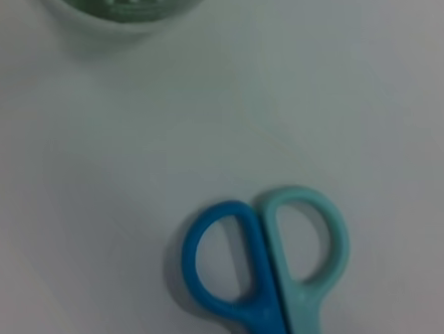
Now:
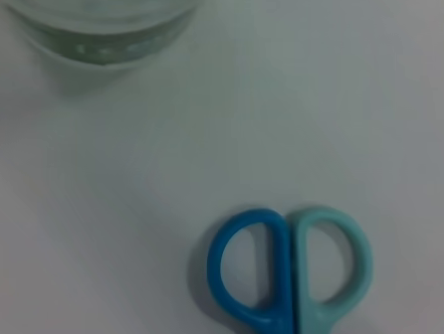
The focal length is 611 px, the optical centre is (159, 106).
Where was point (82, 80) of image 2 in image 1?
[95, 45]
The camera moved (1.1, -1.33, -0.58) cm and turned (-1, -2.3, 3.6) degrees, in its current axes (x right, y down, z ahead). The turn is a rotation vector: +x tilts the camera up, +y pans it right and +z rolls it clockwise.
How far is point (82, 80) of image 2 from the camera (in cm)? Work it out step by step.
In image 1: (95, 45)
Lens distortion: small
Corrected for the turn = (95, 45) rotated by (1, 2.3, -3.6) degrees = (116, 38)
Parallax in y = 38 - 80 = -42 px
Pixels from centre = 38 - 106 = -68 px
Depth = (focal length · move down - pixels from centre · move ahead) / parallax = (611 · (-1.33) - (-68) · (-0.58)) / (-42) = (-812.63 - 39.44) / (-42) = -852.07 / (-42) = 20.3 cm
